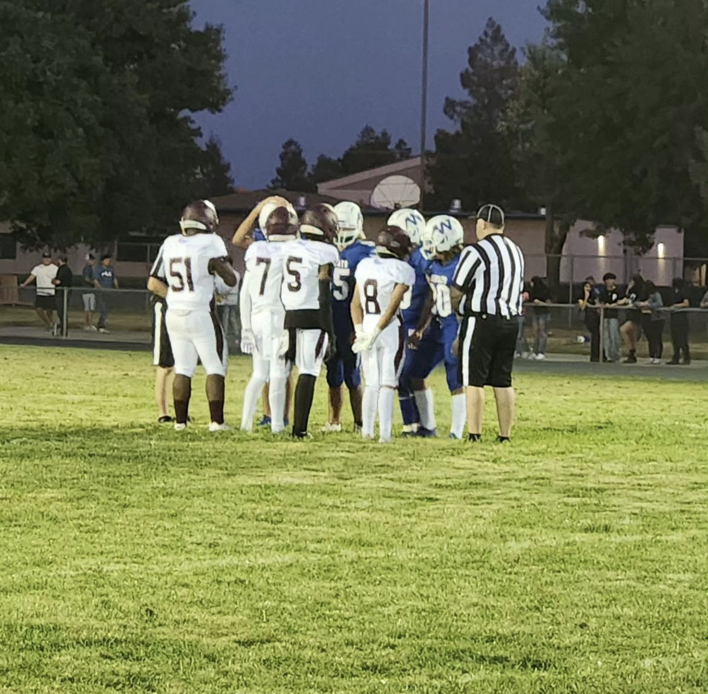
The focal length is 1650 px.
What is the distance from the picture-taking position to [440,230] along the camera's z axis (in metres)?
14.3

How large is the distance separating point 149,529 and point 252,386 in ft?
17.0

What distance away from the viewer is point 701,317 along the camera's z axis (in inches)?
1147

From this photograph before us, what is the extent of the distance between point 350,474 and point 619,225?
40.6 m

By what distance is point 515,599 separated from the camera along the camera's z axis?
7.41 meters

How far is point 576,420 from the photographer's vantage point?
16984 mm

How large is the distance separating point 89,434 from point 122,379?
297 inches

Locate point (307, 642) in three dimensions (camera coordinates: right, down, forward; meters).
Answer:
(-0.19, 1.17, 6.55)

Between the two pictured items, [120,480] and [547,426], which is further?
[547,426]

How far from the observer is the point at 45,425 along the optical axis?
1515 cm

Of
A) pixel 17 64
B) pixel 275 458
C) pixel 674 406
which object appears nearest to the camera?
pixel 275 458

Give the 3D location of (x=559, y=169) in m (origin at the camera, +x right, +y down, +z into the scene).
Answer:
(6.49, -5.60, 52.19)

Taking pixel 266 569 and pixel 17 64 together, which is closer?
pixel 266 569

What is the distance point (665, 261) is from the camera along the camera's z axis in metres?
59.9

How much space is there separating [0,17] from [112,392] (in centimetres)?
2721

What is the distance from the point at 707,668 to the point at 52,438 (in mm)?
8690

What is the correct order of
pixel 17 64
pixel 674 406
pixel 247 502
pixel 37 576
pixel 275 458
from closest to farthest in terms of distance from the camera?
pixel 37 576, pixel 247 502, pixel 275 458, pixel 674 406, pixel 17 64

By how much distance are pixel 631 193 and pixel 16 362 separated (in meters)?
27.8

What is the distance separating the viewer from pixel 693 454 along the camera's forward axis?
541 inches

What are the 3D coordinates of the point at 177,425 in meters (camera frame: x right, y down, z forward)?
(-1.58, 0.69, 14.72)

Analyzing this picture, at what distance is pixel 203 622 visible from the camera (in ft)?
22.6

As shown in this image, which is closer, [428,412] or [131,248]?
[428,412]

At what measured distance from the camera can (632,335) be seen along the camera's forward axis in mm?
29078
